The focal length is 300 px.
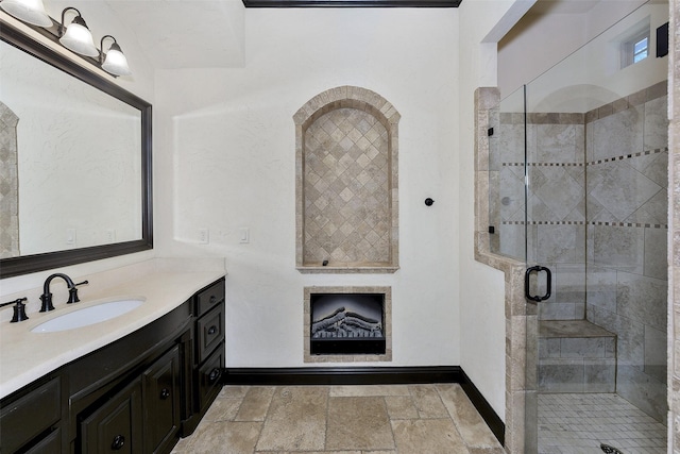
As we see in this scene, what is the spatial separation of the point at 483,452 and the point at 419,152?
205 centimetres

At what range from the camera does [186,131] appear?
95.7 inches

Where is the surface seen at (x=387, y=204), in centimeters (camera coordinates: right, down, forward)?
(42, -20, 268)

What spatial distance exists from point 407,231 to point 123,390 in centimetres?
199

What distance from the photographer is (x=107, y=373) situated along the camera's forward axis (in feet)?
3.95

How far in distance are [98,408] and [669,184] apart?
2.06 m

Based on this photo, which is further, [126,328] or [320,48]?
[320,48]

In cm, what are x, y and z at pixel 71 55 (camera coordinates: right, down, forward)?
(-151, -97, 169)

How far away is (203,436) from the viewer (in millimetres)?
1866

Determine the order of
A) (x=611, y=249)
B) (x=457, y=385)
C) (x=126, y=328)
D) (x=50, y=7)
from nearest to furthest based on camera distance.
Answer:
(x=126, y=328), (x=50, y=7), (x=611, y=249), (x=457, y=385)

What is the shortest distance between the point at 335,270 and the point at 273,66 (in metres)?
1.73

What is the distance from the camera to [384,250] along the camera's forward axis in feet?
8.82

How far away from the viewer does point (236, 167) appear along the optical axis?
2434 millimetres

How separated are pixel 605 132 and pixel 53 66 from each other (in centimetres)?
320

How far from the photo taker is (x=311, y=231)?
271 centimetres

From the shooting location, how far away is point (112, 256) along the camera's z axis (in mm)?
1980

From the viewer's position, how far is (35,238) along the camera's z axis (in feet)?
4.90

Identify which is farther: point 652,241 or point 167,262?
point 167,262

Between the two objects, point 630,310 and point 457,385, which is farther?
point 457,385

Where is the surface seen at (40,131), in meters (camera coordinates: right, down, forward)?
(-1.52, -0.49, 1.52)

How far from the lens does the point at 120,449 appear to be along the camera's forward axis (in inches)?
50.2

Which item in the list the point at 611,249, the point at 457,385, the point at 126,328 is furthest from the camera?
the point at 457,385

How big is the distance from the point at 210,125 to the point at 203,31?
0.65 meters
